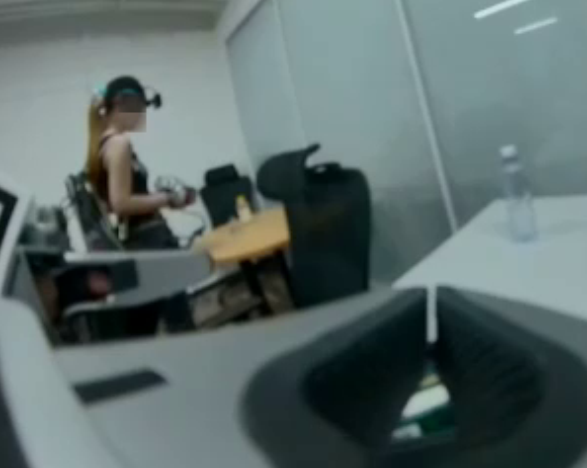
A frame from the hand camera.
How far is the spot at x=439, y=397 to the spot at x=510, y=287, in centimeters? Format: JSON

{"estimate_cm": 32.2}

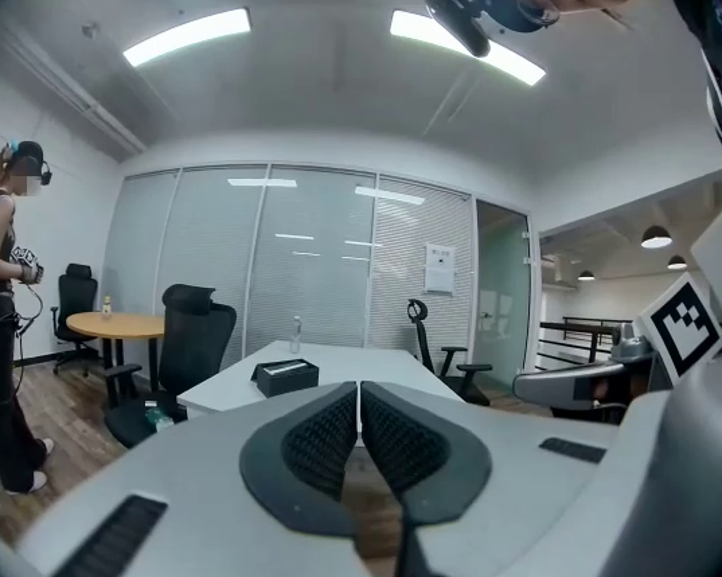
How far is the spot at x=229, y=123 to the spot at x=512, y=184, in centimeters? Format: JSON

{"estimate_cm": 362.1}

